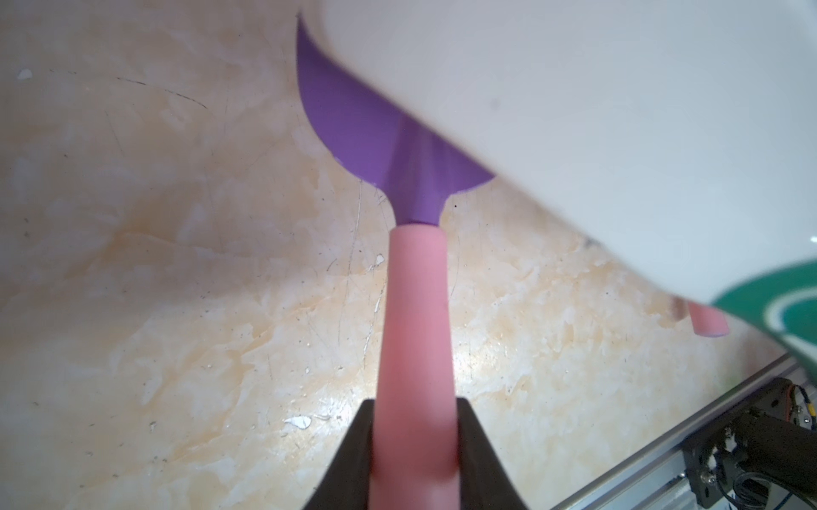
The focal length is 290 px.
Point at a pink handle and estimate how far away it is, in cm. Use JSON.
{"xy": [415, 471], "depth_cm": 6.5}
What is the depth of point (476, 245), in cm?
24.5
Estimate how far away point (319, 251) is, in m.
0.206
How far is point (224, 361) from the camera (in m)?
0.187
